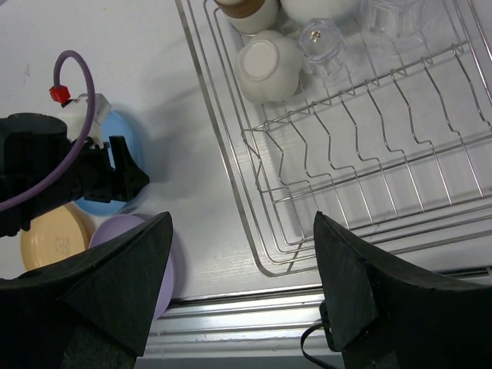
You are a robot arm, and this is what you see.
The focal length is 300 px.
- the depth at the dish rack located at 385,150?
A. 201 mm
B. 390 mm
C. 1472 mm
D. 757 mm
- B. 390 mm
- How far ahead of your fingertips is the white bowl located at 269,64, counting only the way the gripper faces?
A. 581 mm
B. 129 mm
C. 274 mm
- C. 274 mm
- Horizontal alignment with the dish rack requires moving which way, left or right?
A. left
B. right
- B. right
- do i go right to grab the white bowl located at 269,64?
A. Yes
B. No
- A. Yes
